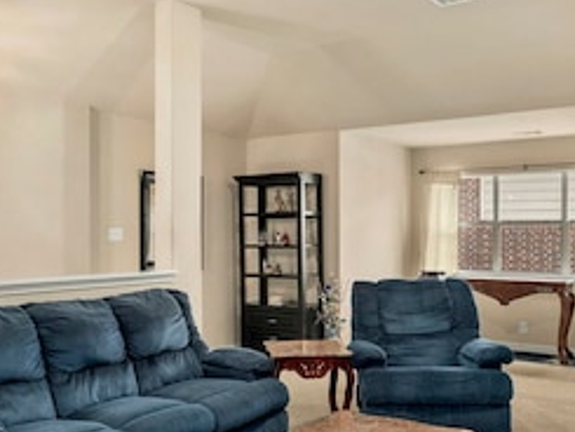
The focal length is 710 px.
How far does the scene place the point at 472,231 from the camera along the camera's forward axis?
26.0 feet

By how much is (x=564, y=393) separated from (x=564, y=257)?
87.5 inches

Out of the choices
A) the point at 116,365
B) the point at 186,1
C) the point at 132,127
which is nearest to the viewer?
the point at 116,365

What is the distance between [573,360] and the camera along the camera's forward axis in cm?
702

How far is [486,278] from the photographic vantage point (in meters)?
7.45

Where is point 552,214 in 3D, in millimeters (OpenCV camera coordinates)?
(2748, 1, 7554)

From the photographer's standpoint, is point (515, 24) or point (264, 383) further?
point (515, 24)

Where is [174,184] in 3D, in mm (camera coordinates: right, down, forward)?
(-720, -194, 4422)

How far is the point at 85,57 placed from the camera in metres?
5.02

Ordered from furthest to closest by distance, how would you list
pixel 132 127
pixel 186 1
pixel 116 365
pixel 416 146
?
pixel 416 146 → pixel 132 127 → pixel 186 1 → pixel 116 365

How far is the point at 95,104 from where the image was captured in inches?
219

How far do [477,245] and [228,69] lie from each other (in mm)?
3601

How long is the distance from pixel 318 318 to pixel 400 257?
1.76 metres

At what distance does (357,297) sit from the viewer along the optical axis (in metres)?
4.91

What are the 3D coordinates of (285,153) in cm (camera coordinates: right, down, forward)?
(-4, -62, 714)

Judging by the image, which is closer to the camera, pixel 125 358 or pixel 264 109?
pixel 125 358

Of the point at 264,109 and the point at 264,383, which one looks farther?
the point at 264,109

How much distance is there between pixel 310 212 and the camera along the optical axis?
22.2ft

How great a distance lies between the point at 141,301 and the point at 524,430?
256cm

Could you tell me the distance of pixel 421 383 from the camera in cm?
408

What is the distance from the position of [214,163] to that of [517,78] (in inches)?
111

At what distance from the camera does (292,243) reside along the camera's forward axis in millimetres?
6704

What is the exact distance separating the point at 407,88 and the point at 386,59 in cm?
39
